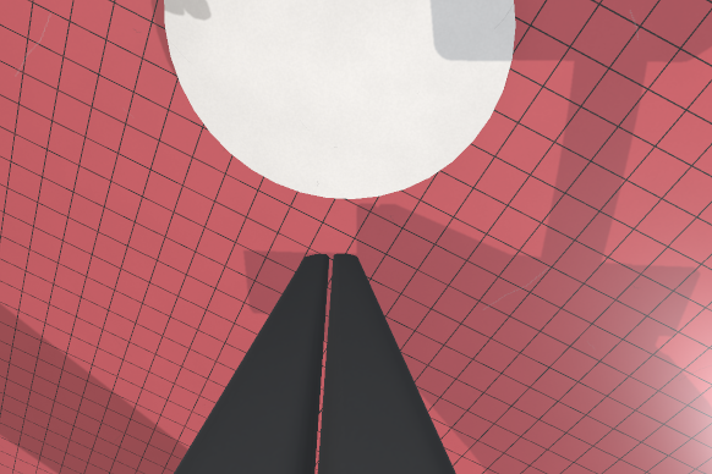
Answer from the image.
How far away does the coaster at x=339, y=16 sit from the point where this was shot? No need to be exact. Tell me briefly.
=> 129 millimetres.
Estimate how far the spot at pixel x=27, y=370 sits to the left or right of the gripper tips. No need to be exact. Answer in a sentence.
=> It comes to 144 millimetres left.
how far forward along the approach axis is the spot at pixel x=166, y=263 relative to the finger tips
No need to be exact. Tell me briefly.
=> Around 43 millimetres to go.
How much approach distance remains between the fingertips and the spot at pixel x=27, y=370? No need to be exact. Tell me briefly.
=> Close to 44 millimetres.
